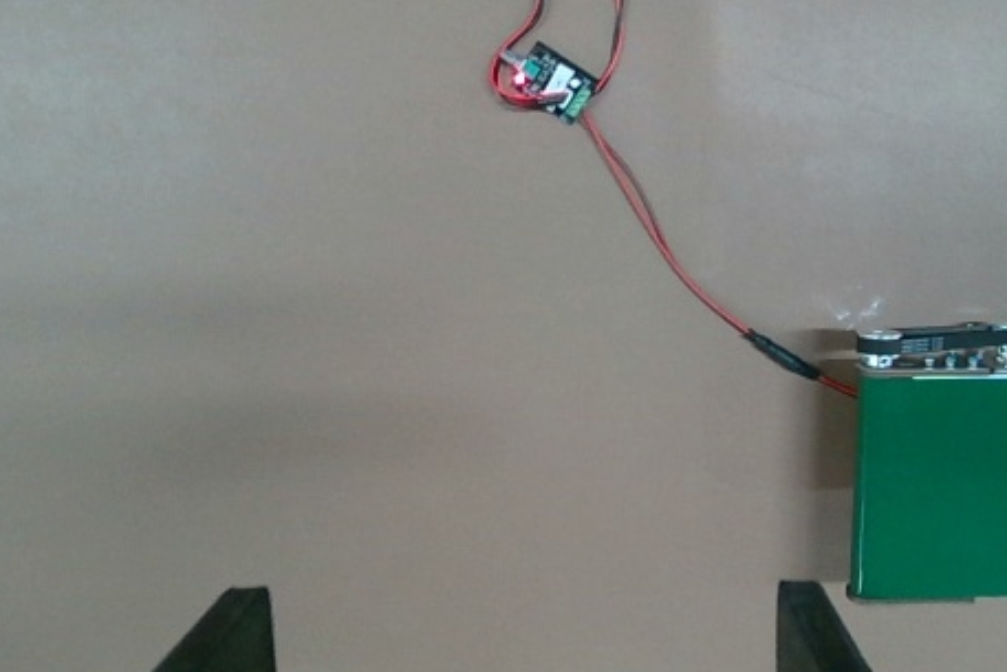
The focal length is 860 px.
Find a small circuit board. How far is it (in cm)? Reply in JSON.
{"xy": [549, 78], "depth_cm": 56.4}
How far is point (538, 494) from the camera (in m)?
0.611
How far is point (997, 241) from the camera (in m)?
0.599
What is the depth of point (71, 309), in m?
0.581
